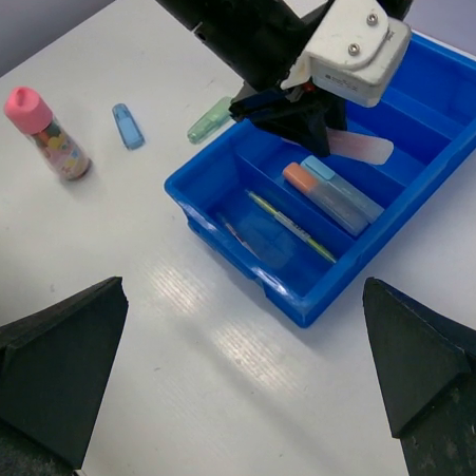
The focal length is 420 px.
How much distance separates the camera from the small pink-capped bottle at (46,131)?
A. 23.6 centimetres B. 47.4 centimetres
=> B. 47.4 centimetres
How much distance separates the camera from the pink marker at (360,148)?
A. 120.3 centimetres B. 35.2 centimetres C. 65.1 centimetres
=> B. 35.2 centimetres
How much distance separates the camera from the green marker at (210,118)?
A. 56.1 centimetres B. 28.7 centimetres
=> A. 56.1 centimetres
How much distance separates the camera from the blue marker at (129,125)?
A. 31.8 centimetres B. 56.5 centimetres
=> B. 56.5 centimetres
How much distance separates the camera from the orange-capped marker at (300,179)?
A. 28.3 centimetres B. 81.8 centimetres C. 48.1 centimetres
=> C. 48.1 centimetres
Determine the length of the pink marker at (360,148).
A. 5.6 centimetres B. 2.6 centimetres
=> A. 5.6 centimetres
